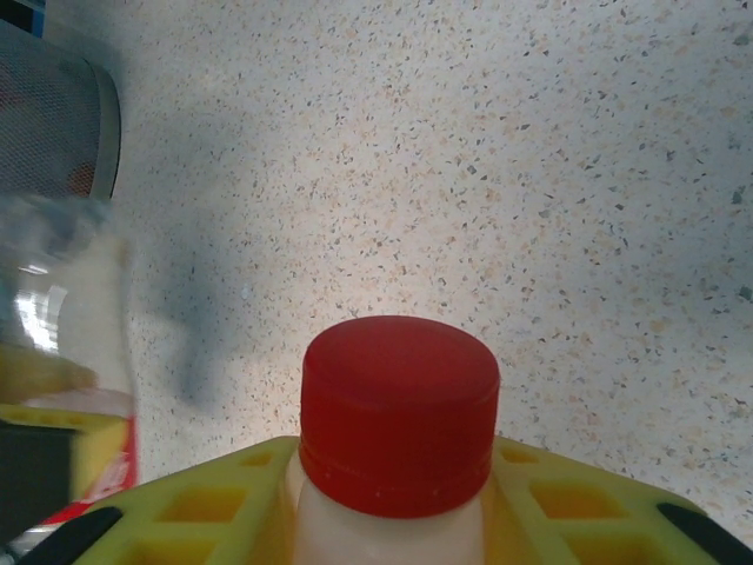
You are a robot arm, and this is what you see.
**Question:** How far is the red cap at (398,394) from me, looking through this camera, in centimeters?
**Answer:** 6.6

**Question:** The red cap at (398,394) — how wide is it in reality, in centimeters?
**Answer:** 3.0

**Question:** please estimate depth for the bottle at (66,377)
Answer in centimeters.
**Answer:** 25.2

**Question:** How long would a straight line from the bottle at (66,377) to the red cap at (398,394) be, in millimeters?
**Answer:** 258

